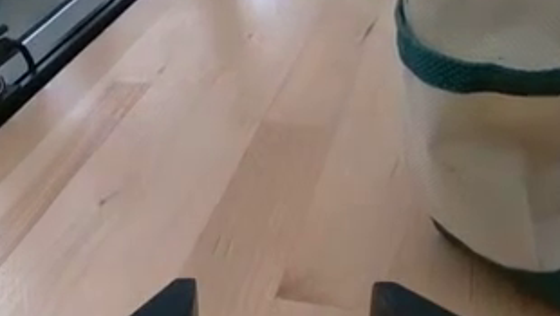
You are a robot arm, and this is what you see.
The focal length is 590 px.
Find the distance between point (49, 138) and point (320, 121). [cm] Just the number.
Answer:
17.2
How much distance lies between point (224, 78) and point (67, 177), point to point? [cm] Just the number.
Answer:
13.0
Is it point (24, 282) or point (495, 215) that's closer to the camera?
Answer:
point (495, 215)
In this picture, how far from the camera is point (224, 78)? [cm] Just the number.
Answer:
40.4
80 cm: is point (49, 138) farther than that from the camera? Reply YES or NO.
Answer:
NO
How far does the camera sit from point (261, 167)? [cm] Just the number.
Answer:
31.8
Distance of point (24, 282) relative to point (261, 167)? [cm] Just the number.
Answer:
13.3
